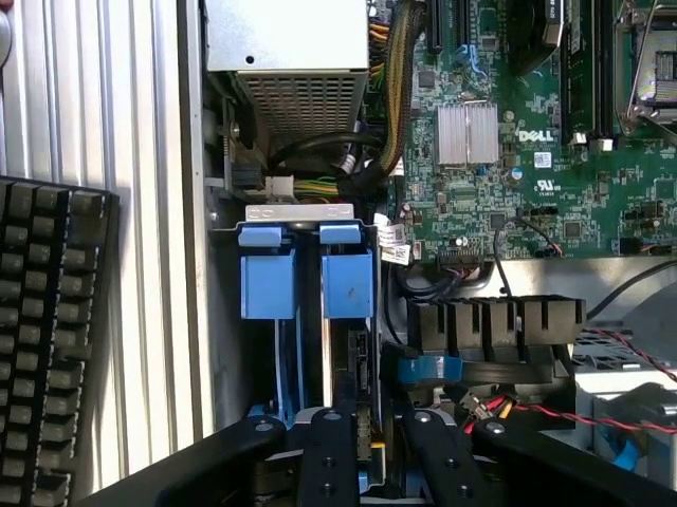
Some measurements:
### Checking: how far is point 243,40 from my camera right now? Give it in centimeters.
16.0cm

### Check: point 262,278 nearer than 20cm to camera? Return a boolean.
true

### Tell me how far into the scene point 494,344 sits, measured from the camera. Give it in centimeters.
23.9cm

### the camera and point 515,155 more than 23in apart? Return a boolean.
false

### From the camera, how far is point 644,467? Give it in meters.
0.197m

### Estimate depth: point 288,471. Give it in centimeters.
9.5cm

